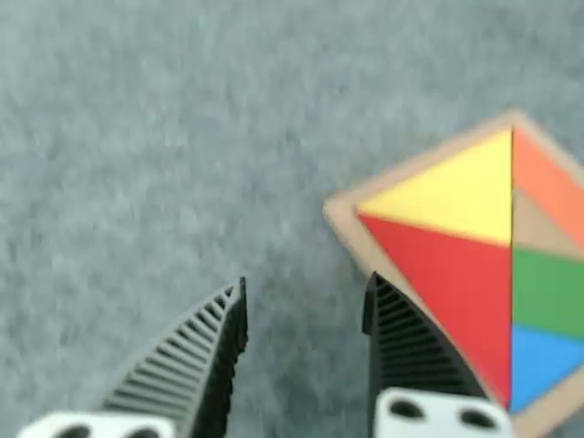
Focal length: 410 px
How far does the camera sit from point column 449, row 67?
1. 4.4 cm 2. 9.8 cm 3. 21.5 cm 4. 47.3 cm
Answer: 3. 21.5 cm
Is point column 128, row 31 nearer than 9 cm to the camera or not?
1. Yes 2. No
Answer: 2. No
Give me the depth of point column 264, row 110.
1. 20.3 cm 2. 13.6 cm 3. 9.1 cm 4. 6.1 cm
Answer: 1. 20.3 cm
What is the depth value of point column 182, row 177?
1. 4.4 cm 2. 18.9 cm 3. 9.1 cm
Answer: 2. 18.9 cm
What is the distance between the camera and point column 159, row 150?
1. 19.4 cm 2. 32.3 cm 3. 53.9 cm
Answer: 1. 19.4 cm
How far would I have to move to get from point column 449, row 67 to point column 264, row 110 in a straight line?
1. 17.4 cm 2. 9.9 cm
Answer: 2. 9.9 cm
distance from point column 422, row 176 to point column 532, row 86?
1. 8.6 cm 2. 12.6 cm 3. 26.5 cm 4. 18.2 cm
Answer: 1. 8.6 cm
